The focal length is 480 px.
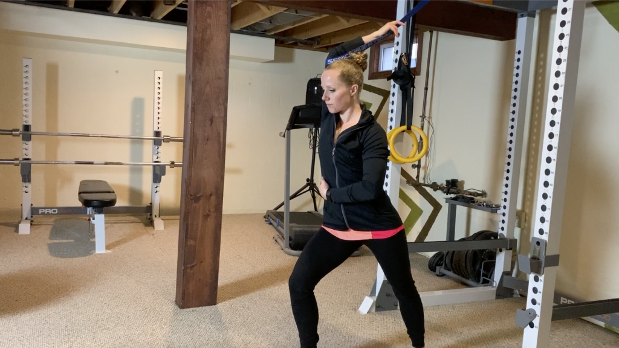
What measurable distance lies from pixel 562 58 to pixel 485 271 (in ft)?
6.35

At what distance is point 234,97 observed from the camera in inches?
227

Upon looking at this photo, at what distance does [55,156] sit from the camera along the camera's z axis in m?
5.08

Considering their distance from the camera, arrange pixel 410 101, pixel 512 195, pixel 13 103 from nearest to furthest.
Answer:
pixel 410 101 < pixel 512 195 < pixel 13 103

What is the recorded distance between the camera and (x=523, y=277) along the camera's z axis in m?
3.40

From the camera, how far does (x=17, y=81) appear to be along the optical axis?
4.87 m

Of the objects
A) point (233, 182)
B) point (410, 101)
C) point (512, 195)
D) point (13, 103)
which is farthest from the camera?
point (233, 182)

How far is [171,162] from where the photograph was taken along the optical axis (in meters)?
4.88

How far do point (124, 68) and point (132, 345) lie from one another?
3.72 metres

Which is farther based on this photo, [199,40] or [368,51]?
[368,51]

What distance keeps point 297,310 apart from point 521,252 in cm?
216

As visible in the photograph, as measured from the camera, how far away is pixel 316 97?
4.72m

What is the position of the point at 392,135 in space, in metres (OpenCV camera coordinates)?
(0.46, -0.21, 2.66)

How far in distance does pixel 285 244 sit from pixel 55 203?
106 inches

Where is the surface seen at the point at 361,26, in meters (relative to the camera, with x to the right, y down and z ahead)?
(0.53, -1.50, 4.92)

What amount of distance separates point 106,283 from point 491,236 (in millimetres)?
2621

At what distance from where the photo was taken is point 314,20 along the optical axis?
4.86 metres

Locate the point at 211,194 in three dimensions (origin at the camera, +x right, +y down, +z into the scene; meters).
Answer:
(-0.56, 0.12, 2.77)

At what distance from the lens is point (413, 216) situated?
4508mm

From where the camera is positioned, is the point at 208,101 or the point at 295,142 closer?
the point at 208,101

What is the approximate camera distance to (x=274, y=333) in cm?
251

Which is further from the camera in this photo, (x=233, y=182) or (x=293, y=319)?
(x=233, y=182)

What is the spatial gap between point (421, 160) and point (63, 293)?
3.02 metres
